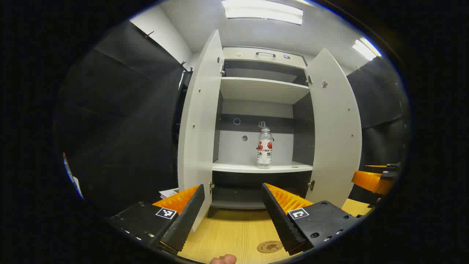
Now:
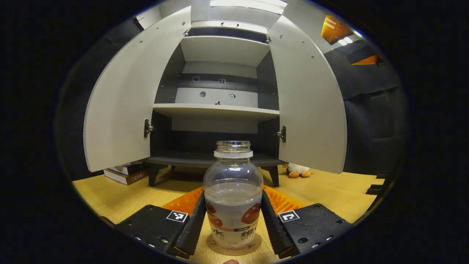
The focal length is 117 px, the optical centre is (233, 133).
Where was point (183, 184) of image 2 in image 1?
[231, 216]
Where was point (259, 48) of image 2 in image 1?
[298, 90]
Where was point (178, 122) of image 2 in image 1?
hidden
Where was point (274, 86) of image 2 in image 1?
[311, 140]
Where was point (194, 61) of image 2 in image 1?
[232, 99]
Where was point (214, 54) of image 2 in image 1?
[253, 95]
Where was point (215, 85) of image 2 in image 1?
[255, 128]
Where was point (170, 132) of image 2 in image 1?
[217, 172]
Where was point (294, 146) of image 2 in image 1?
[316, 196]
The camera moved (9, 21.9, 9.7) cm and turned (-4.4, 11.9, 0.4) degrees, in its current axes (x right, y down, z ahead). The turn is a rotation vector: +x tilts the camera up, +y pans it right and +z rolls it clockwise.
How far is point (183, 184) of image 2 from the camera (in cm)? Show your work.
Match in image 1: (231, 216)
Lens distortion: too large to triangulate
Estimated depth ≈ 39.2 cm
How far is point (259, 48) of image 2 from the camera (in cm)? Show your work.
Match in image 1: (298, 90)
Lens distortion: too large to triangulate
Estimated depth ≈ 45.4 cm
